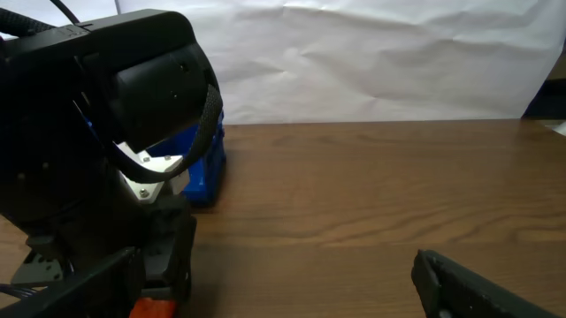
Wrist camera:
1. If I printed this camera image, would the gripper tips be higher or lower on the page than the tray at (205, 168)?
lower
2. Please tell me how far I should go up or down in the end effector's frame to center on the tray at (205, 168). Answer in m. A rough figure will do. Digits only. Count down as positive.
0.11
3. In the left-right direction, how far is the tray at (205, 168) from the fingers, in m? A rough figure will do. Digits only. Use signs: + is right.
-0.10
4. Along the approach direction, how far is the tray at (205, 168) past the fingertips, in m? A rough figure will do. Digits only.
0.24
